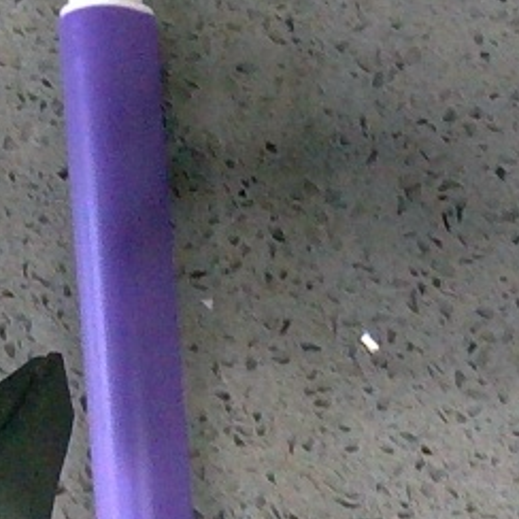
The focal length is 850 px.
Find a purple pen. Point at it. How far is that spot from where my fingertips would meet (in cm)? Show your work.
Where the fingertips would meet: pixel (401, 391), depth ~ 10.2 cm
Purple pen: pixel (107, 28), depth ~ 13.3 cm
Ahead = object depth - fingertip depth = 13.3 - 10.2 = 3.1 cm
Right of the fingertips ~ -4.3 cm
Down from the fingertips ~ -5.0 cm
Distance = sqrt(ahead**2 + right**2 + down**2) = sqrt(3.1**2 + (-4.3)**2 + (-5.0)**2) = 7.3 cm
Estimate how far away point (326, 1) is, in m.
0.148
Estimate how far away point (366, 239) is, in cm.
14.6
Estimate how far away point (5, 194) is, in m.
0.145
